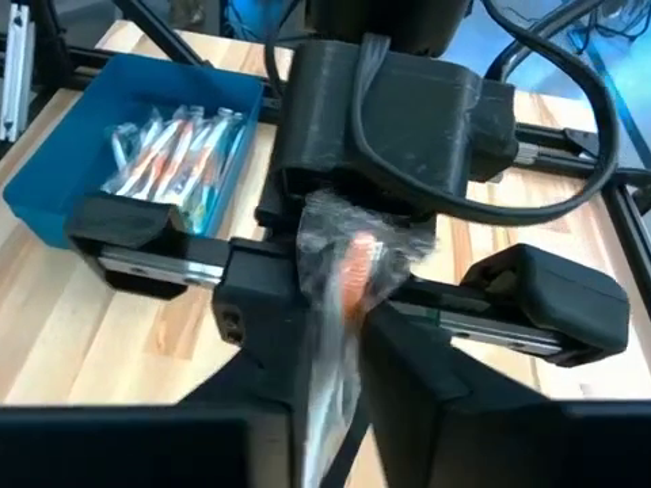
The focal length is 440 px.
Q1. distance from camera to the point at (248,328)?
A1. Approximately 5.3 inches

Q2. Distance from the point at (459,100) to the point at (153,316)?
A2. Approximately 14.0 inches

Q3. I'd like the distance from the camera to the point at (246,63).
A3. Approximately 25.4 inches

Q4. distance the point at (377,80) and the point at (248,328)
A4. Approximately 3.1 inches

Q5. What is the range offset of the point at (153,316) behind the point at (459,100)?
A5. Approximately 11.3 inches

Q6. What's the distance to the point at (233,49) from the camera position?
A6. Approximately 26.1 inches

